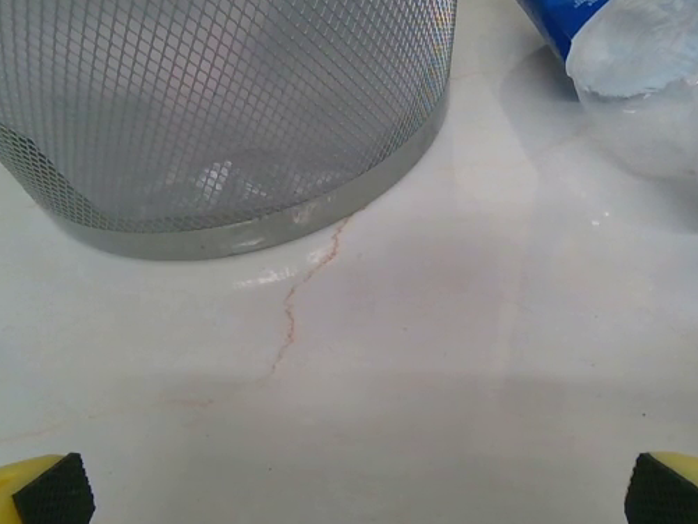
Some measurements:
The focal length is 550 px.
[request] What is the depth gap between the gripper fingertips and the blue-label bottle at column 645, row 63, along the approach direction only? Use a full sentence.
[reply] Counting only the direction the gripper points, the blue-label bottle at column 645, row 63 is ahead of the jaw tips by 12.9 centimeters.
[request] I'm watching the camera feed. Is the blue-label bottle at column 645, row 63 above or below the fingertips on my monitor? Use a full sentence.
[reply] The blue-label bottle at column 645, row 63 appears above the fingertips in the 2D image.
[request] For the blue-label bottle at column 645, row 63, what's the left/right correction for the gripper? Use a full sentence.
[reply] The lateral move that lines the hand up with the blue-label bottle at column 645, row 63 is 10.0 centimeters to the right.
